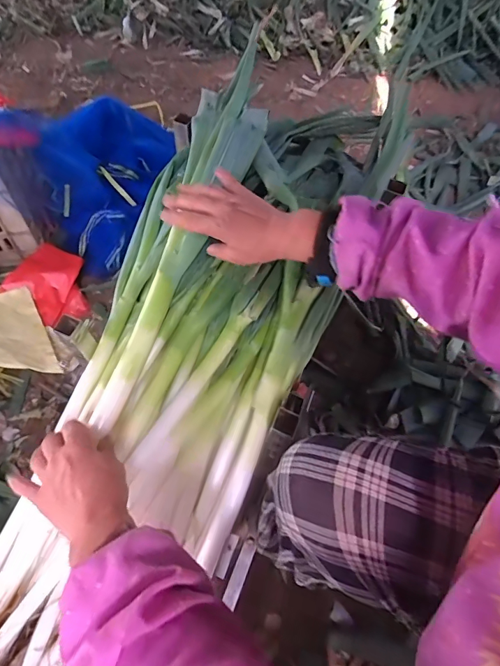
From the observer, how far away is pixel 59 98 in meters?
1.383

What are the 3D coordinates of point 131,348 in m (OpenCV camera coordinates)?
(-0.144, 0.016, 0.479)

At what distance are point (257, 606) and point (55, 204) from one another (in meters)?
1.026

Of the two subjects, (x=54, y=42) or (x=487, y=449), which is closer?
(x=487, y=449)

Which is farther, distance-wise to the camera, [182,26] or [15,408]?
[182,26]

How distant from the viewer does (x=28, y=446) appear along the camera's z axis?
0.807 m

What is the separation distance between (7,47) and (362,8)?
59.92 inches

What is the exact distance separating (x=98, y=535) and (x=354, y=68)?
190.0 cm

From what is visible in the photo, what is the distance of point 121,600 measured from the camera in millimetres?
298

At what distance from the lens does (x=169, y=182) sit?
22.15 inches

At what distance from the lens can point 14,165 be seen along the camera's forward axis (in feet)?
2.787

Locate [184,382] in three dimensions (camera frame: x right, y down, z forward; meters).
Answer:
(-0.084, 0.060, 0.504)

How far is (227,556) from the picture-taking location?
0.741 meters

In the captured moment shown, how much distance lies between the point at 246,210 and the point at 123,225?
2.094 feet

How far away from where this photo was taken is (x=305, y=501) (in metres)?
0.337

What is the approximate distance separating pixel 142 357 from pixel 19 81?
1.630 m

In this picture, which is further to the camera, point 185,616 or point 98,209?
point 98,209

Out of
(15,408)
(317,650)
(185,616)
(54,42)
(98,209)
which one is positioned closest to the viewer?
(185,616)

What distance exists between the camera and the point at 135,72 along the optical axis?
1509mm

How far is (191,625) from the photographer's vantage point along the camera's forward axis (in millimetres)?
294

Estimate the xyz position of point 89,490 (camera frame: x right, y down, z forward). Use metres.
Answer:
(-0.149, 0.144, 0.377)

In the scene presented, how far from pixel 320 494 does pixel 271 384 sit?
0.172 metres

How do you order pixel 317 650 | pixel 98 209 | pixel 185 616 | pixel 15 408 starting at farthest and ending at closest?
pixel 98 209 → pixel 15 408 → pixel 317 650 → pixel 185 616
